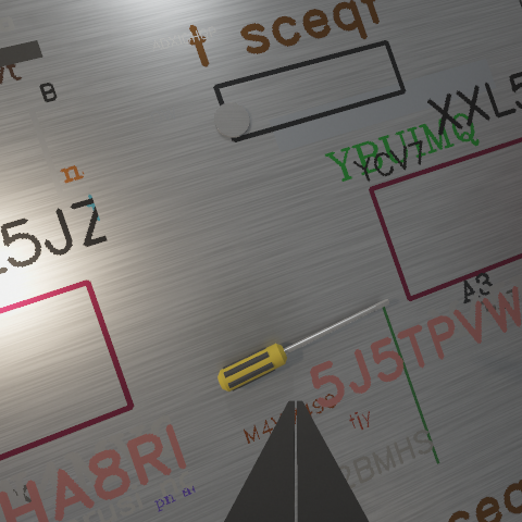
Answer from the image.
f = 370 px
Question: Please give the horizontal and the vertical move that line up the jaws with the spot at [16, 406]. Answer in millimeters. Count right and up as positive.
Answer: -171, -48

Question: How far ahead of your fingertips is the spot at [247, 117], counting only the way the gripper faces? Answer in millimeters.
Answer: 141

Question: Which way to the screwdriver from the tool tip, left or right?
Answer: left

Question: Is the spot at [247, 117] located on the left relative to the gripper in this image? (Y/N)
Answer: Y.

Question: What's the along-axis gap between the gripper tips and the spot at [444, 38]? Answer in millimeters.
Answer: 175

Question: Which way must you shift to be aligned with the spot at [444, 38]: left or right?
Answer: right

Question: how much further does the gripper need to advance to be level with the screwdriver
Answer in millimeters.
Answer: 99

